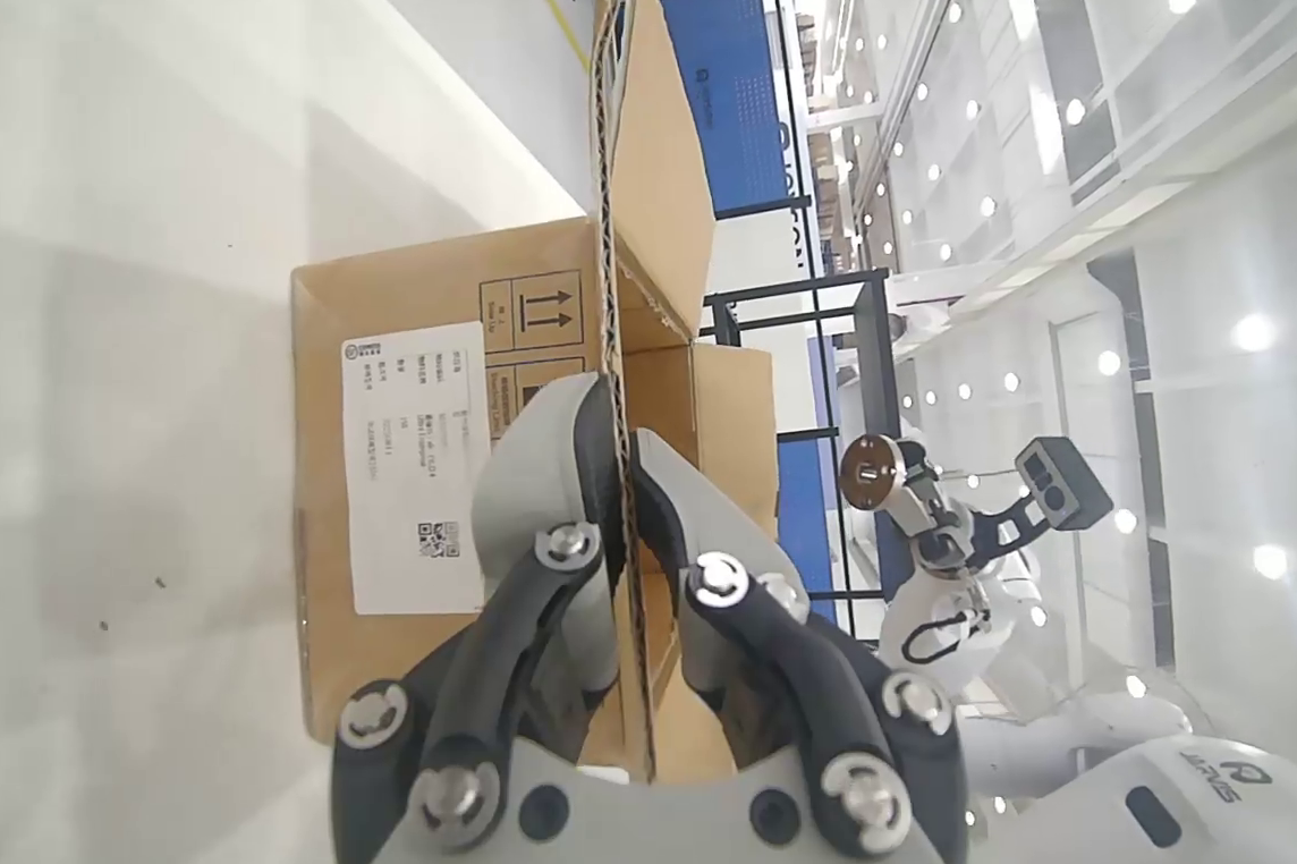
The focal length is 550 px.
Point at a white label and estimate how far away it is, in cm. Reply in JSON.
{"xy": [417, 432], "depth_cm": 22.7}
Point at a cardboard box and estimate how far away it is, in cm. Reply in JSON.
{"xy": [518, 303], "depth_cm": 21.4}
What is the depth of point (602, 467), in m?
0.111
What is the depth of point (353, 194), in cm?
30.6
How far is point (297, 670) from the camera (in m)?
0.243
